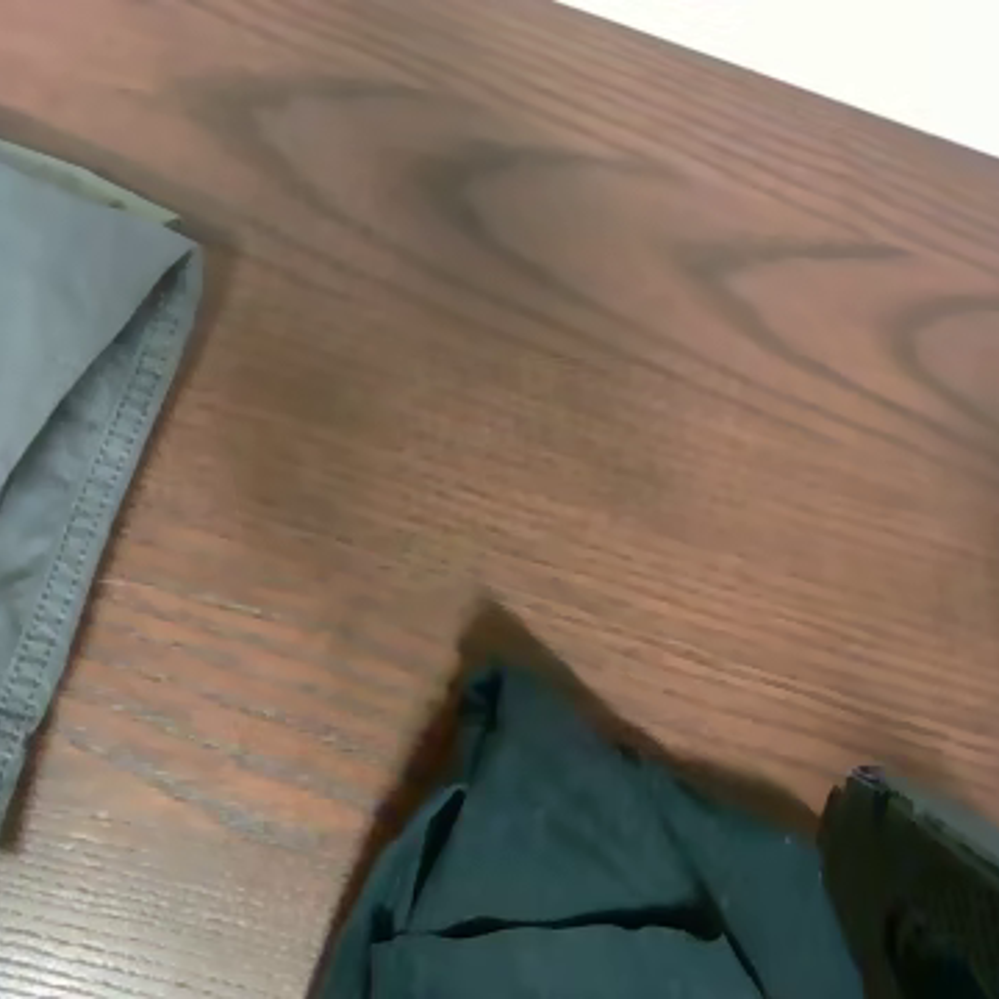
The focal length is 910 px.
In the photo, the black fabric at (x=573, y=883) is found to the right of the gripper.
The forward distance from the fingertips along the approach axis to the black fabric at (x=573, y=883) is 143 millimetres.
